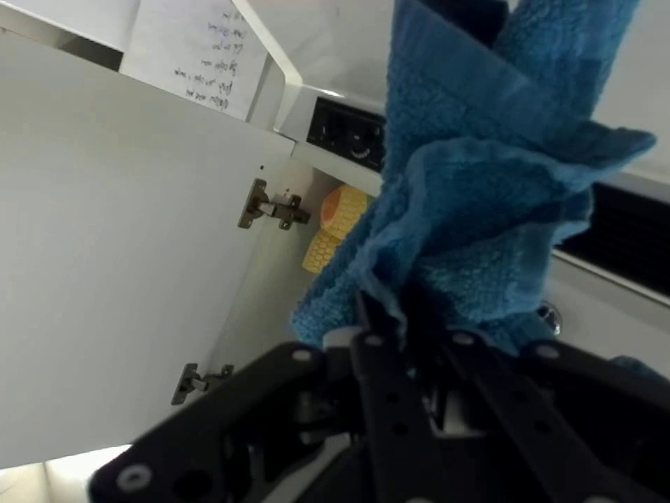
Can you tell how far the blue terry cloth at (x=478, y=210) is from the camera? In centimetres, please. Roughly 14.3 centimetres.
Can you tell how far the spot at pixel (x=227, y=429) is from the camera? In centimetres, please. Roughly 9.3 centimetres.
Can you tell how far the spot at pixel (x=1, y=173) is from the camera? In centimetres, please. Roughly 42.9 centimetres.
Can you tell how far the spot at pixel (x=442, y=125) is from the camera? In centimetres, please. Roughly 13.9 centimetres.
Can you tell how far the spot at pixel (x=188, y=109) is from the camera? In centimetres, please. Roughly 53.2 centimetres.
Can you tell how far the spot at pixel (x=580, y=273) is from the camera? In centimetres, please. Roughly 35.0 centimetres.
